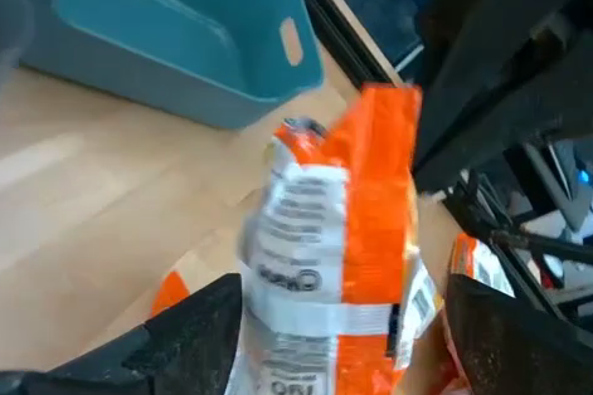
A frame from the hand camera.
| the packet located at column 339, row 288 horizontal offset from tool tip | left: 0.2cm |
